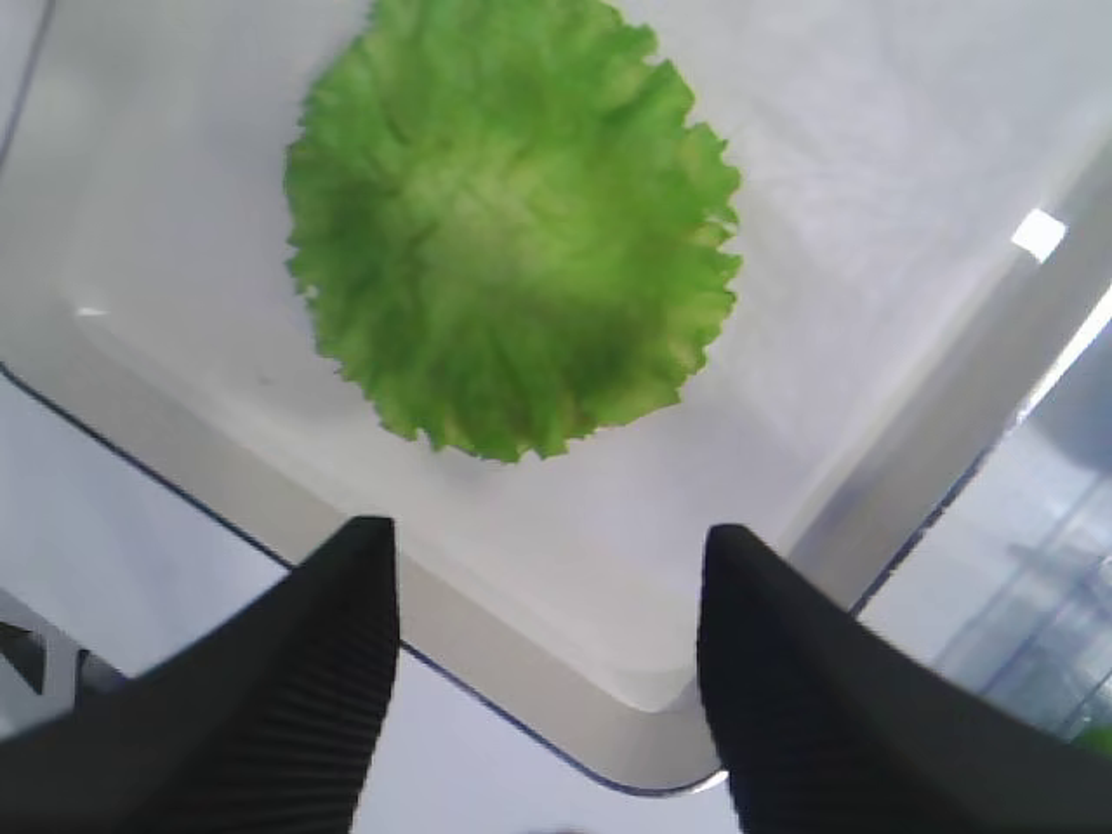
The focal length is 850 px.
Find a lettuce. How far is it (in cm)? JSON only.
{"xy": [515, 218], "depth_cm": 20.9}
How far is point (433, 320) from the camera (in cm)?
21.9
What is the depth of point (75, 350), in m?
0.262
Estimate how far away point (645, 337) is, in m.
0.209
